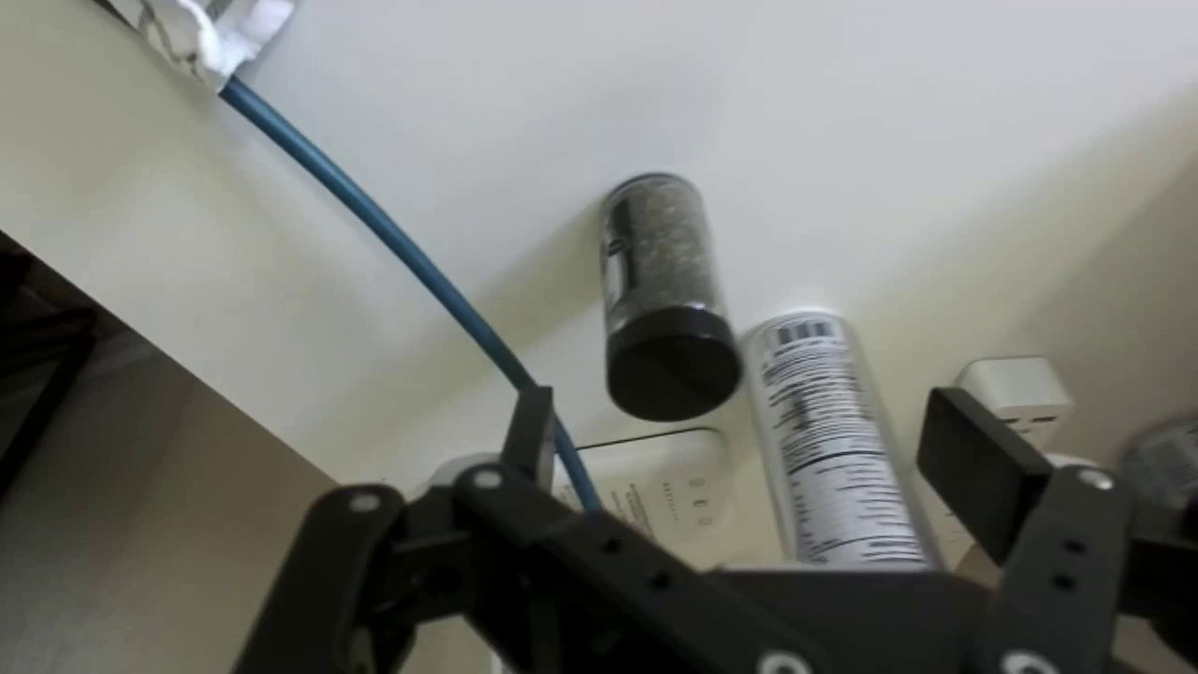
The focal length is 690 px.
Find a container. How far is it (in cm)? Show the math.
Pixel: (660, 253)
Opposite edges: (605, 311), (717, 284)
Apparent span = √((717 − 605)² + (311 − 284)²) = 115 px
True span ≈ 3.8 cm
Depth = focal length × true span ÷ apparent span = 690 × 3.8 ÷ 115 = 22.8 cm
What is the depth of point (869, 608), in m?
0.09
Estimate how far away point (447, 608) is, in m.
0.12
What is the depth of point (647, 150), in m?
0.27
